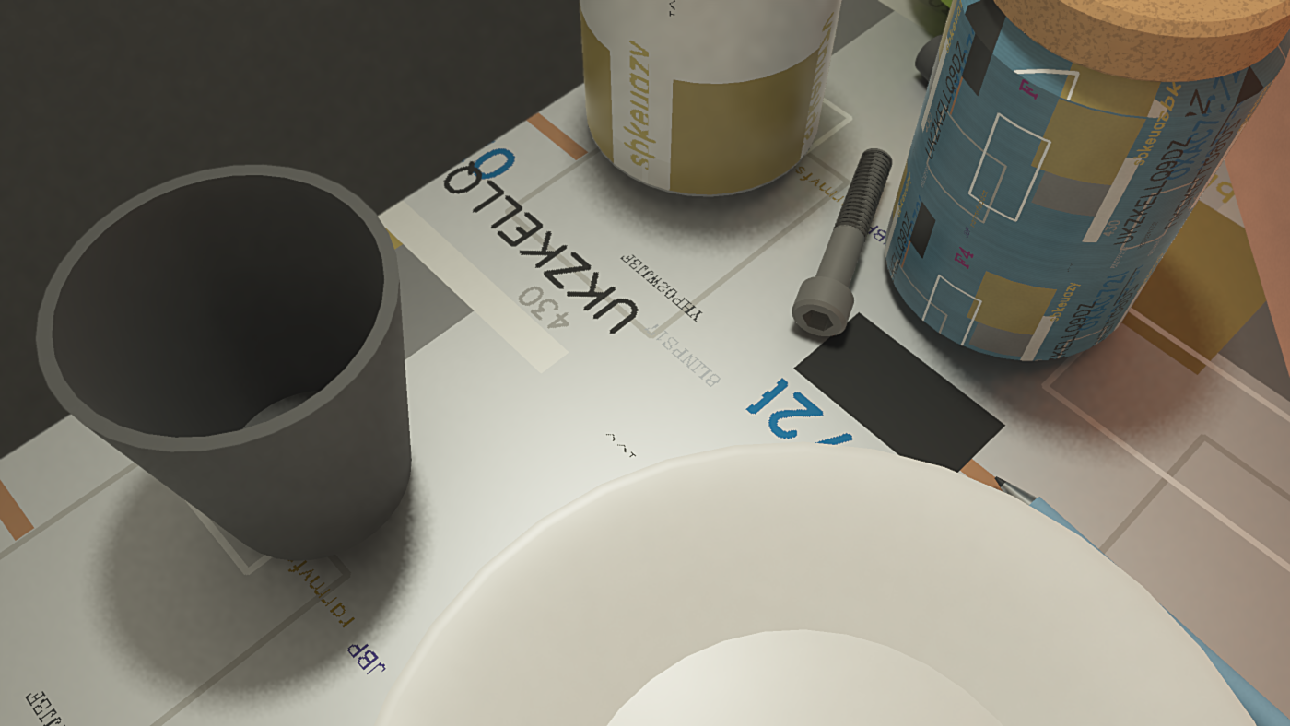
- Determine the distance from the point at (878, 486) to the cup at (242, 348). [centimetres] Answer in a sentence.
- Between the point at (878, 486) and the cup at (242, 348), the distance is 16.0 cm.
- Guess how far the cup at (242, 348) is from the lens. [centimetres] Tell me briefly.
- The cup at (242, 348) is at a depth of 27.5 cm.
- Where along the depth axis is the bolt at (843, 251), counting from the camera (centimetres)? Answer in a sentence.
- Seen from the camera, the bolt at (843, 251) lies at a depth of 31.0 cm.
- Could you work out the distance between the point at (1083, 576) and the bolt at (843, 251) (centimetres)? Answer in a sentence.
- The segment joining the point at (1083, 576) and the bolt at (843, 251) has a length of 10.8 cm.
